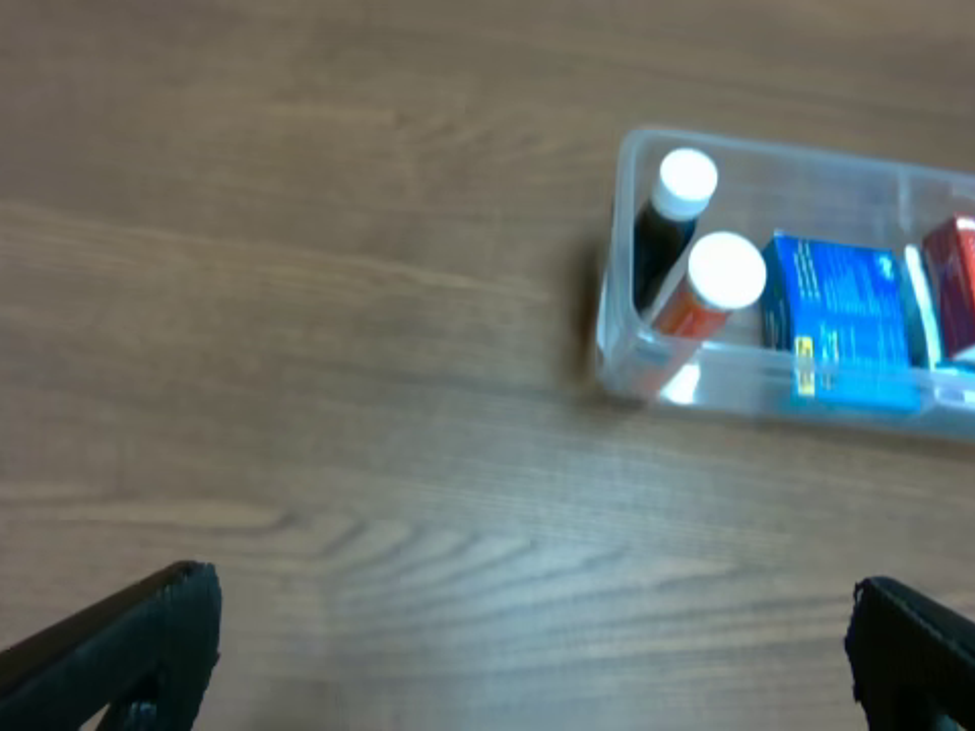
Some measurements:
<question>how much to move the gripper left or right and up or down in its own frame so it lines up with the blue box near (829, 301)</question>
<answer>Right by 0.182 m / down by 0.069 m.</answer>
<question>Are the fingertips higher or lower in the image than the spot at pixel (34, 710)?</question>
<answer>Higher.</answer>
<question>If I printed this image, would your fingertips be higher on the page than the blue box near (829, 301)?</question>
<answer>No.</answer>
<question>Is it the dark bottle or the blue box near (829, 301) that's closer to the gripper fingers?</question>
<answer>The dark bottle.</answer>
